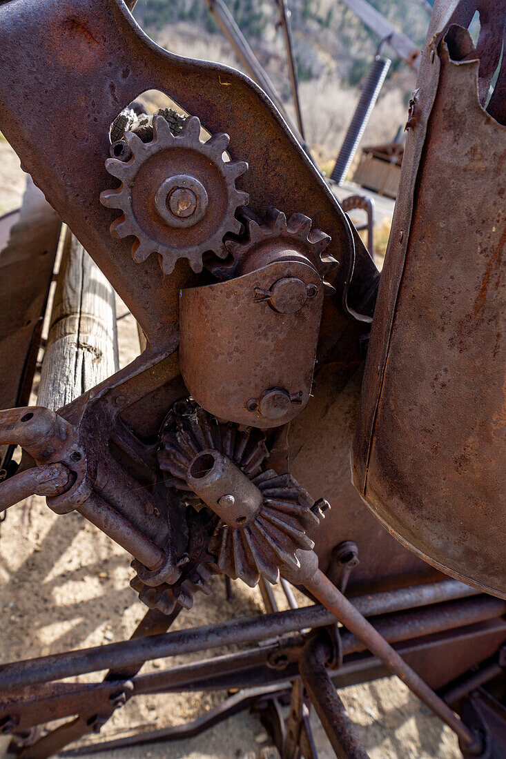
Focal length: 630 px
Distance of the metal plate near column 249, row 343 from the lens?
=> 47.9 centimeters.
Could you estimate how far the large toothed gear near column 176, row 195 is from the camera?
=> 45.2 centimeters.
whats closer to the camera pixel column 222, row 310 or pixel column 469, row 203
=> Pixel column 469, row 203.
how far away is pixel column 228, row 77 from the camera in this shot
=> 47.2 centimeters.
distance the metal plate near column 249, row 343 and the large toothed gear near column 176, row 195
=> 12.0 centimeters.
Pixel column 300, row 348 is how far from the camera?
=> 50.0 centimeters.
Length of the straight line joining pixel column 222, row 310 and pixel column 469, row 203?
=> 18.3 centimeters.
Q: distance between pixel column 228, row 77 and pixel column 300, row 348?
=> 21.0 centimeters.
